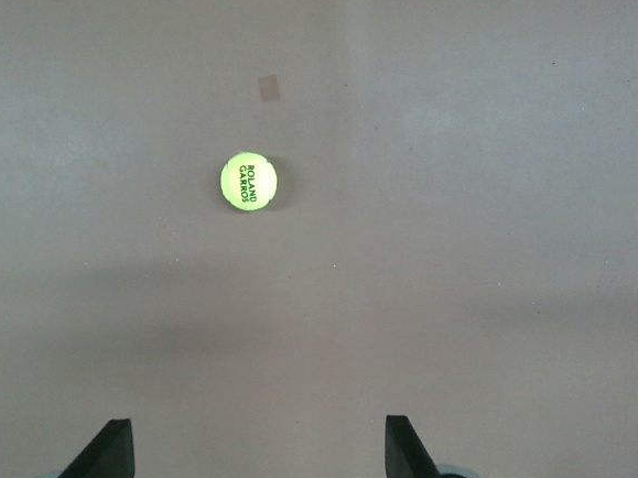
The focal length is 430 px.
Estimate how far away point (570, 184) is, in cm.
53.9
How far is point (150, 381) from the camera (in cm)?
61.8
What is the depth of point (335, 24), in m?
0.510
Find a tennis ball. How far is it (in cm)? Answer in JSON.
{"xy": [249, 181], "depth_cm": 49.6}
